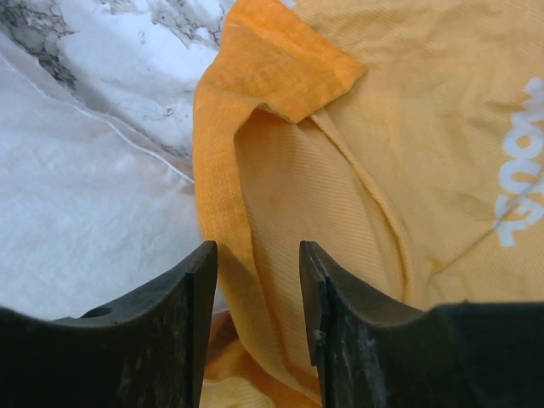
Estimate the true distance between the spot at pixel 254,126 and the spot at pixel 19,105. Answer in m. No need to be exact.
0.12 meters.
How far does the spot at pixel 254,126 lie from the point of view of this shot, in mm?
197 millimeters.
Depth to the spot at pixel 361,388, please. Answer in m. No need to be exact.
0.07 meters.
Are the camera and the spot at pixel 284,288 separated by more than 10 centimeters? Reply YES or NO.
YES.
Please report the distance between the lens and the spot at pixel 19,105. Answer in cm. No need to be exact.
16 centimeters.
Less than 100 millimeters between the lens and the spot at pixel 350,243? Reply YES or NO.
NO.
